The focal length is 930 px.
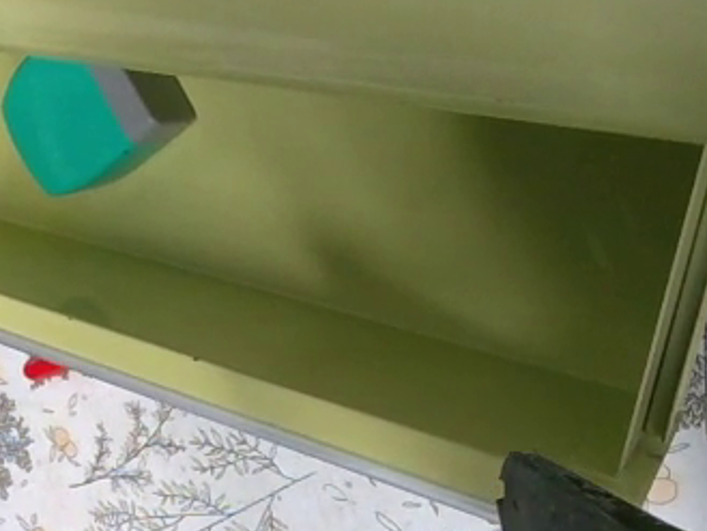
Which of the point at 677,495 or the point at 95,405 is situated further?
the point at 95,405

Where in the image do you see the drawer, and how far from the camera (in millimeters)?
(289, 263), 269 millimeters

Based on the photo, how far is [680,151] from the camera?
0.22 m

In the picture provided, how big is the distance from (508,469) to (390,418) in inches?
2.11

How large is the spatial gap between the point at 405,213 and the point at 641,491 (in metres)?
0.10

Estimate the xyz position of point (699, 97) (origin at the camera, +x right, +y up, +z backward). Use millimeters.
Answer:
(44, 21, -128)

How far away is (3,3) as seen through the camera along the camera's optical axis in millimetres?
173

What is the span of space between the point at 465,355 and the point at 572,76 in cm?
12.0

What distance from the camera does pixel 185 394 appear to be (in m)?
0.22

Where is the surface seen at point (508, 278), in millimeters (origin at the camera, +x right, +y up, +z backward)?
(38, -4, -243)

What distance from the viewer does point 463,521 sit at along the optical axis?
346mm

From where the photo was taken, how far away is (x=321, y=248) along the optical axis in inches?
10.38

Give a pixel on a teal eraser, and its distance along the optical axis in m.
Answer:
[84,119], 0.265 m

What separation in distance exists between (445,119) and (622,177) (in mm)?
45

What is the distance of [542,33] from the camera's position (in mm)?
132

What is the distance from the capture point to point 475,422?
20.3 cm

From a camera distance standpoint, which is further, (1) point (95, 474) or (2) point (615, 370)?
(1) point (95, 474)

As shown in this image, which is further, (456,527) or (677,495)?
(456,527)

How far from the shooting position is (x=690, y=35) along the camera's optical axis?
124mm
